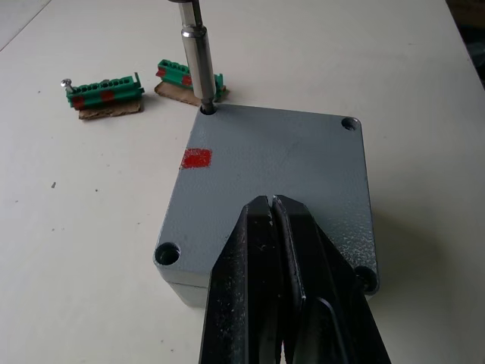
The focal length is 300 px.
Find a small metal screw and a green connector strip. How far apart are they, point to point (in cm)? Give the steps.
Small metal screw: at (66, 83), depth ≈ 19.0 cm
Green connector strip: at (86, 96), depth ≈ 19.9 cm
Difference across the image ≈ 1.1 cm
Depth difference = 19.9 − 19.0 = 0.9 cm
Total distance = √(difference across the image² + depth difference²) = √(1.1² + 0.9²) = 1.4 cm
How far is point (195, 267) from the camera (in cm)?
9.5
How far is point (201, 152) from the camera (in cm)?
12.2
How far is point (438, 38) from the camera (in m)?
0.274
